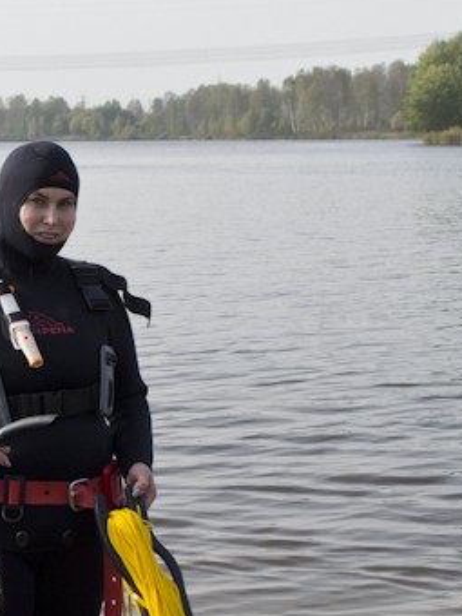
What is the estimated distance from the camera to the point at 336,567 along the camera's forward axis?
7.99m

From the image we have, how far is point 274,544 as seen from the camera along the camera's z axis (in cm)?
846

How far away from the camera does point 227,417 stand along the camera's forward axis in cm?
1224

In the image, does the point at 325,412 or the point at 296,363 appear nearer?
the point at 325,412

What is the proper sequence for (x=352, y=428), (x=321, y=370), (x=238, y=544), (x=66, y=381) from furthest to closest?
(x=321, y=370), (x=352, y=428), (x=238, y=544), (x=66, y=381)

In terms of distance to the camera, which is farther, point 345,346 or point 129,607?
point 345,346

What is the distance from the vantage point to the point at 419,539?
28.0ft

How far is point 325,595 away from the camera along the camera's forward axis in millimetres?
7547

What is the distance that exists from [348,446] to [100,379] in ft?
20.9

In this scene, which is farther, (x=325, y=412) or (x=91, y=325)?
(x=325, y=412)

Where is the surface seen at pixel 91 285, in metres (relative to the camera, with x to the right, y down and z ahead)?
(-0.46, -0.07, 4.89)

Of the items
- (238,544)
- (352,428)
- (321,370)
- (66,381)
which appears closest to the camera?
(66,381)

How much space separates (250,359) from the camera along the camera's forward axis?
15.4 m

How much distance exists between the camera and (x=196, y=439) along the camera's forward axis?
445 inches

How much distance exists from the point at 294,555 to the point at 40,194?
4084mm

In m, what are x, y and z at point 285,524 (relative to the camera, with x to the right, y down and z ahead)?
(0.32, 1.29, 8.86)

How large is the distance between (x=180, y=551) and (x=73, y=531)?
3662mm

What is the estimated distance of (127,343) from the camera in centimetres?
500

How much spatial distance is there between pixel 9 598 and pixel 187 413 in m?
7.74

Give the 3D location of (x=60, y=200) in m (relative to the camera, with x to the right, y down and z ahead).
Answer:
(-0.54, -0.34, 4.71)

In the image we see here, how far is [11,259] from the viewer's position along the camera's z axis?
4.77 meters

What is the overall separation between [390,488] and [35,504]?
536 cm

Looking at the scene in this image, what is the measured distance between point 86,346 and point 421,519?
15.2ft
